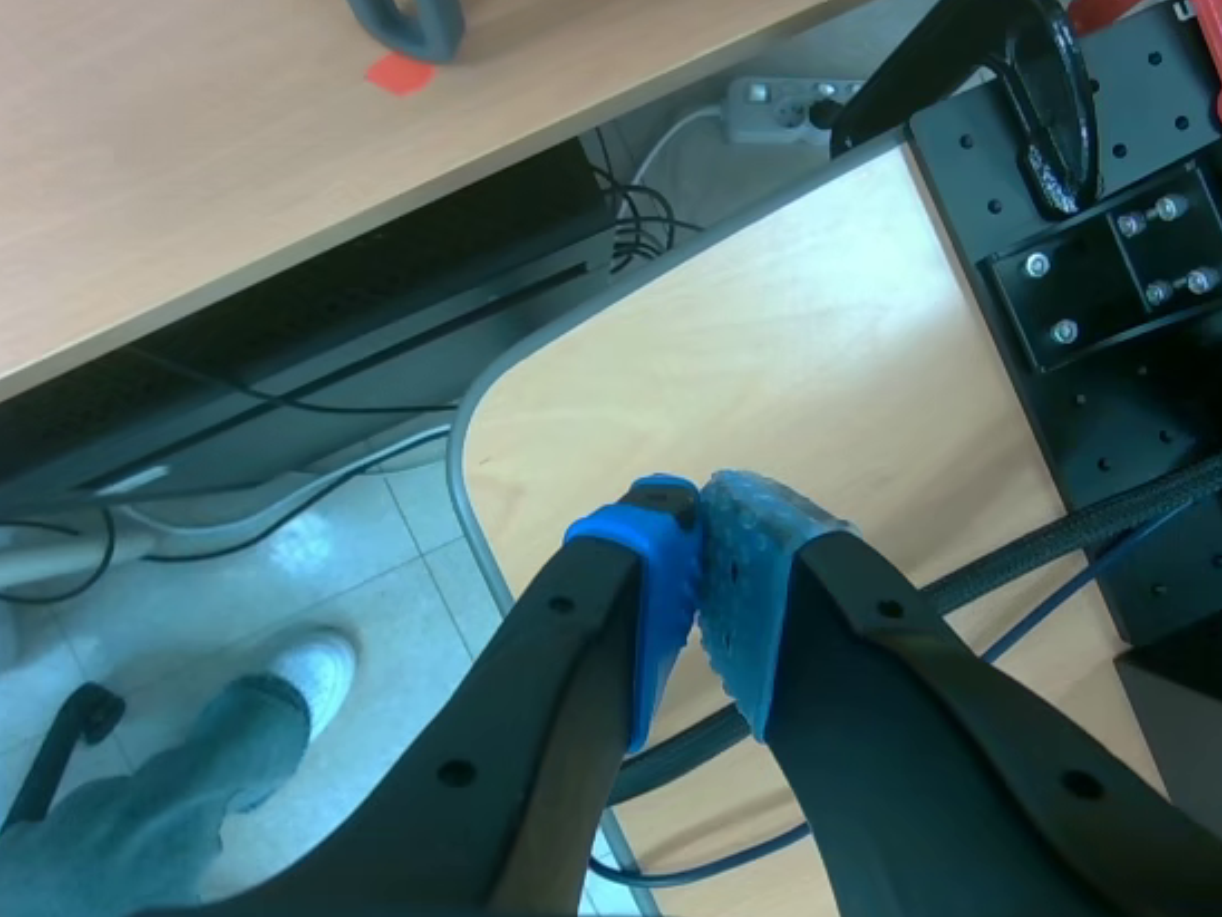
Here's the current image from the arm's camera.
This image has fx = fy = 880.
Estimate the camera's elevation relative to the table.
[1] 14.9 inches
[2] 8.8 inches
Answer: [1] 14.9 inches
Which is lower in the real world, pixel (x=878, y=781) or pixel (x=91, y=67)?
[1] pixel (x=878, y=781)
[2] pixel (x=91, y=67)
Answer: [2] pixel (x=91, y=67)
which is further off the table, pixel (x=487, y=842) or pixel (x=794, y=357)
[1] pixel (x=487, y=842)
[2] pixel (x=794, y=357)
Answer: [1] pixel (x=487, y=842)
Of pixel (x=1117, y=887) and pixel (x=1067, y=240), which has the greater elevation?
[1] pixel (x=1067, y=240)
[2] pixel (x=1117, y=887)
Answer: [2] pixel (x=1117, y=887)
